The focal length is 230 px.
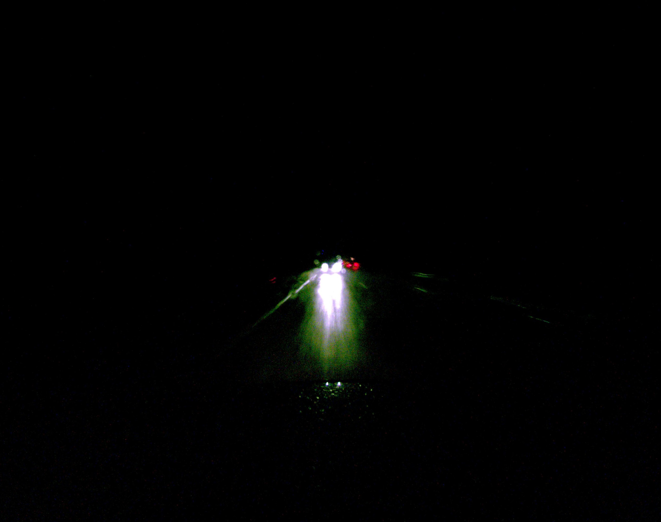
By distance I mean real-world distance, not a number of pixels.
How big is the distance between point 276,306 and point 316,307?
1.44m

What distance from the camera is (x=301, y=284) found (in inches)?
599

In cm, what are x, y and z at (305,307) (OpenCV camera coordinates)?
(-99, 164, 859)

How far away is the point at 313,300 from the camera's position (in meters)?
10.0

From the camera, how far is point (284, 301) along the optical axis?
9.46 metres

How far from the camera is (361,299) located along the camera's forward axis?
998 cm

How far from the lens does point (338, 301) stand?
9.67 metres

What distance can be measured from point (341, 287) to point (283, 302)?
6.27m

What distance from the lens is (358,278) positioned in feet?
69.9

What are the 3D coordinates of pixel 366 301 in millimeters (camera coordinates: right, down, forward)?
(1377, 1541, 9355)

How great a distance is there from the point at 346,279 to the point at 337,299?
10.9m

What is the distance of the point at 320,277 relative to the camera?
2360 centimetres

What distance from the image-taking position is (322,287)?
15249 mm

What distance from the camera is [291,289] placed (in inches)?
470

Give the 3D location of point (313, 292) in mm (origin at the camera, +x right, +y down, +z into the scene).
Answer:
(-983, 1567, 12462)
